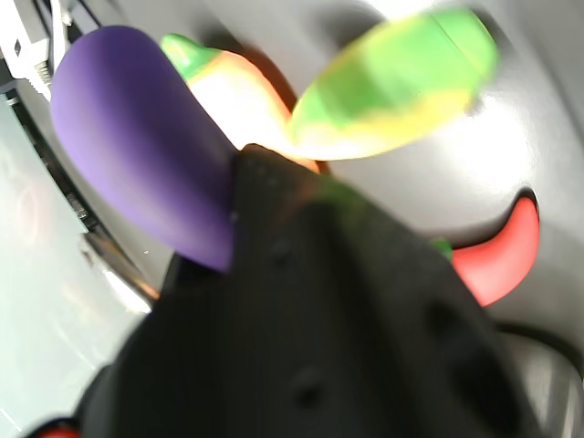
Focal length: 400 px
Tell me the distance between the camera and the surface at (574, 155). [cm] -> It's roughly 15.2cm from the lens.
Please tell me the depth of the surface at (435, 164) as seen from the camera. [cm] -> It's about 20.0cm away.
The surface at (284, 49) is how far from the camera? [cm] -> Estimated at 20.1cm.
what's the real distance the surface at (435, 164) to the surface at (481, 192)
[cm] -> About 3.0cm.
